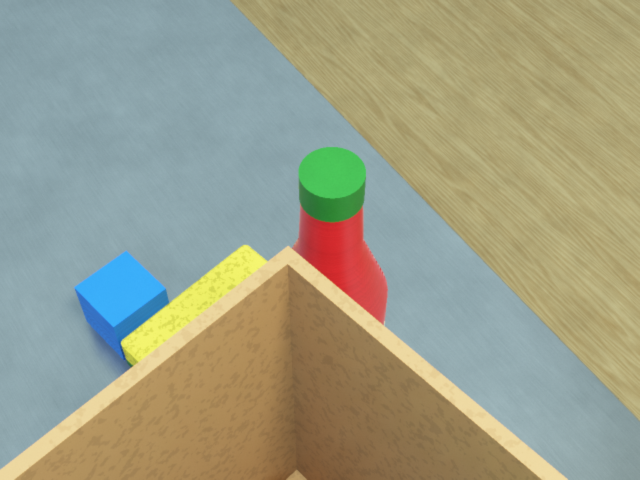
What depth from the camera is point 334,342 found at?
0.418m

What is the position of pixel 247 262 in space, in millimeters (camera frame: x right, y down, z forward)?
(-49, 15, 642)

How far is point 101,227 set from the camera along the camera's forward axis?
0.693 m

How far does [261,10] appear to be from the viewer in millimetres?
2249

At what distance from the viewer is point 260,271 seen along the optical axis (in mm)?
403

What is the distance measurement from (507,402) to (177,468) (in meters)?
0.247

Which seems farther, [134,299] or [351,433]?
[134,299]

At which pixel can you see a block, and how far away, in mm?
(120,299), 607 mm

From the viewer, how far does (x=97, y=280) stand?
615 millimetres

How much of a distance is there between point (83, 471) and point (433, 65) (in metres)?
1.854

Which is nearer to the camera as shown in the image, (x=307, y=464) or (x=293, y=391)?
(x=293, y=391)

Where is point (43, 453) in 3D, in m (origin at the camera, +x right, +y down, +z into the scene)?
(-0.103, 0.079, 0.354)

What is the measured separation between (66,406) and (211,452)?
0.583ft

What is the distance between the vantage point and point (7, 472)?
0.349 metres

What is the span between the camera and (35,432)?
597mm

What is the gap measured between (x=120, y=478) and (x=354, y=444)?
0.122 metres

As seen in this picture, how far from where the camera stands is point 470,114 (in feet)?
6.720
